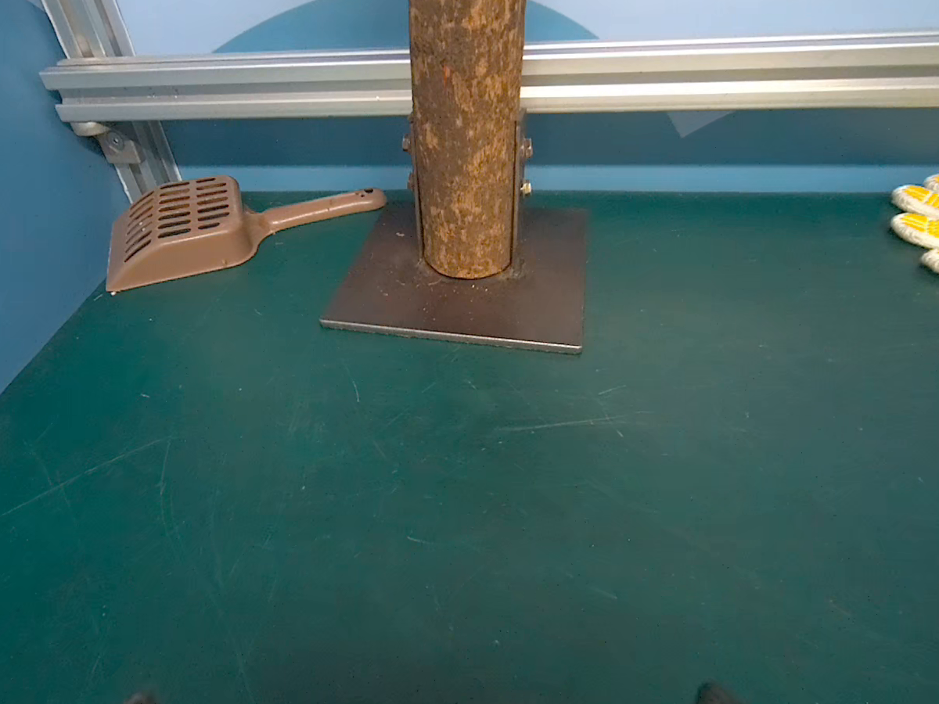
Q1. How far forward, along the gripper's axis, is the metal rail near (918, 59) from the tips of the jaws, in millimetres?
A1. 280mm or so.

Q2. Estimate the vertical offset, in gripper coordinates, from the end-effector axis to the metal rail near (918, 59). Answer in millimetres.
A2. Go 103mm up.

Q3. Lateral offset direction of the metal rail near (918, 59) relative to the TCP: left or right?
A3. The answer is right.

